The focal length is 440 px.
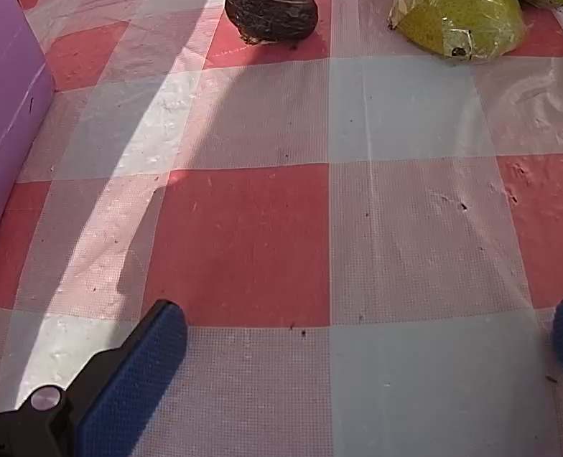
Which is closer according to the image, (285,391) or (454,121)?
(285,391)

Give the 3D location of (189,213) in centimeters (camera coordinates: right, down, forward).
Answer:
(-3.0, -0.4, 14.1)

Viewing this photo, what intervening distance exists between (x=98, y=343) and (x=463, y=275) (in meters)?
0.11

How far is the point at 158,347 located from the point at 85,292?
0.05 meters

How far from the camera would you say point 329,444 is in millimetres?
99

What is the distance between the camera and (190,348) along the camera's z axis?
0.388ft

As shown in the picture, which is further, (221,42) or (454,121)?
(221,42)

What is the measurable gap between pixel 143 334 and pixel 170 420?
28mm

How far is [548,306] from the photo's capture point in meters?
0.10

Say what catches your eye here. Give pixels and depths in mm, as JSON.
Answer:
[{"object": "dark wrinkled fruit", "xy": [271, 7], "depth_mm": 159}, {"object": "red-and-white plastic tablecloth", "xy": [373, 226], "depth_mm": 127}]

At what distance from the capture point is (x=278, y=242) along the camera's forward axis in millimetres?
130

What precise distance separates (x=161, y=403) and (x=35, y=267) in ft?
0.23

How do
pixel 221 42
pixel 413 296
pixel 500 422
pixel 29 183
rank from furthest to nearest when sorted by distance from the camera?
pixel 221 42
pixel 29 183
pixel 413 296
pixel 500 422

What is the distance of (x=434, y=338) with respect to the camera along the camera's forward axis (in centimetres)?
10.7

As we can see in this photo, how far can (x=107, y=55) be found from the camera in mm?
200

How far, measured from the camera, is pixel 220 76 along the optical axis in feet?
0.57

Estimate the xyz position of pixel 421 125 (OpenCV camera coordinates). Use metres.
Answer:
(0.048, -0.035, 0.143)

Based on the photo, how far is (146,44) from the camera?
19.8 cm
